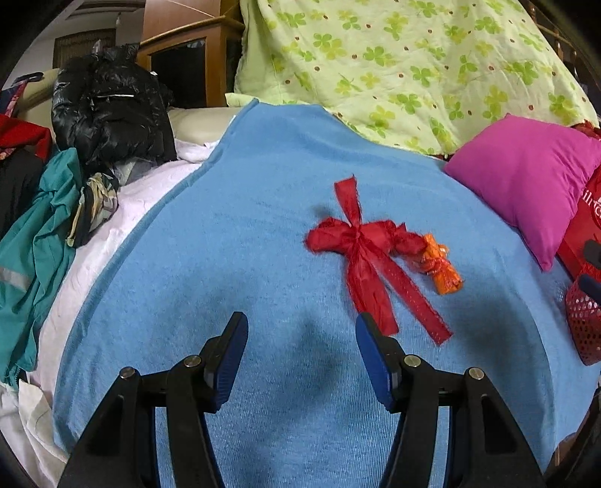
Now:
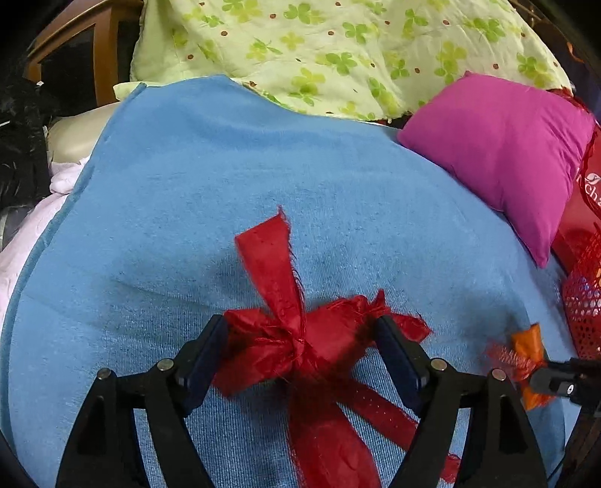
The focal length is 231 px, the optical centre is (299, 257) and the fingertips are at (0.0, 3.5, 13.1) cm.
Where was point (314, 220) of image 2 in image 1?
[374, 202]
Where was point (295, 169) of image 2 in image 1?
[365, 175]
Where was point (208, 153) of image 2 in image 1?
[308, 158]
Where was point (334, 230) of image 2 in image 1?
[385, 209]
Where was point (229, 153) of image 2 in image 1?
[323, 161]
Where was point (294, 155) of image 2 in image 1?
[365, 168]
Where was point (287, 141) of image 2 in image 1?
[362, 160]
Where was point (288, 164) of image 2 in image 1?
[361, 172]
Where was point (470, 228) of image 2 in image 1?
[478, 226]
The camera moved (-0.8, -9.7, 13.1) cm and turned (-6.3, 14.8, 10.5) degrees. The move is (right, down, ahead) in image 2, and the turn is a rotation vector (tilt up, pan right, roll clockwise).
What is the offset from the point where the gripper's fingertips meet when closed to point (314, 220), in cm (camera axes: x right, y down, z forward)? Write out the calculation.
In image 1: (374, 202)
Lens distortion: too large to triangulate
Depth by eye ≈ 19.7 cm
Right of the camera = (x − centre x) × depth / focal length = (314 − 299) × 19.7 / 231 = 1.3 cm
Down from the camera = (y − centre y) × depth / focal length = (220 − 257) × 19.7 / 231 = -3.2 cm
Offset = (right, down, depth) − fingertips = (1.3, -3.2, 19.7) − (0.0, 3.5, 13.1) = (1.3, -6.7, 6.6) cm
Is that point where the fingertips would close? no
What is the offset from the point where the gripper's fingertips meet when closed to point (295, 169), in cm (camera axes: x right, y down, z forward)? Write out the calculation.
In image 1: (365, 175)
Lens distortion: too large to triangulate
Depth by eye ≈ 25.1 cm
Right of the camera ≈ -0.5 cm
Down from the camera ≈ -10.1 cm
Offset = (right, down, depth) − fingertips = (-0.5, -10.1, 25.1) − (0.0, 3.5, 13.1) = (-0.5, -13.6, 12.0) cm
Is that point where the fingertips would close? no
